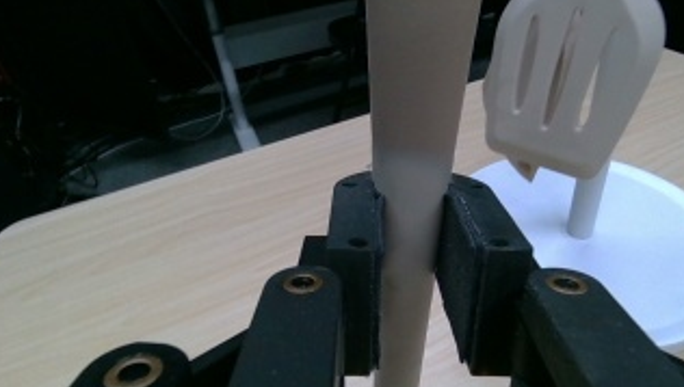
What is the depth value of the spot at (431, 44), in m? 0.076 m
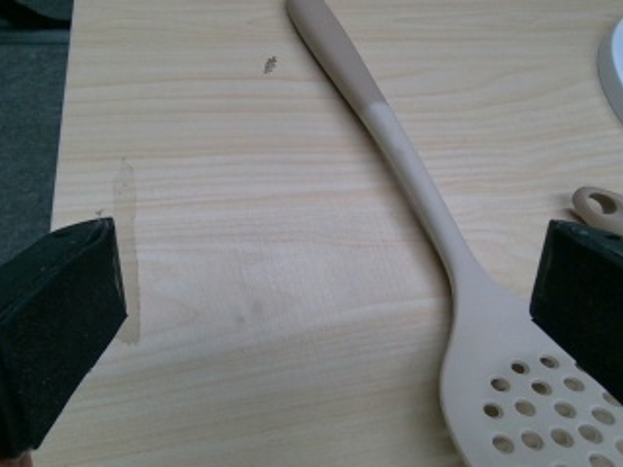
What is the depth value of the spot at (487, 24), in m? 0.302 m
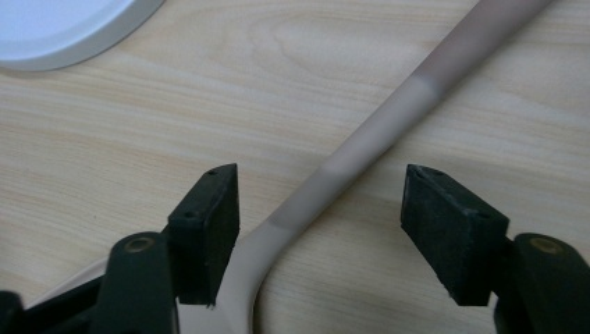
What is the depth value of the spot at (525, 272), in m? 0.058 m
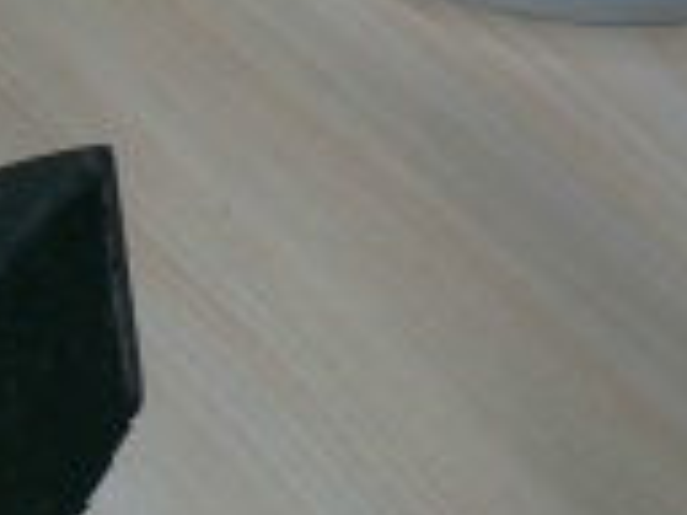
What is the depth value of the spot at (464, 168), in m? 0.218 m
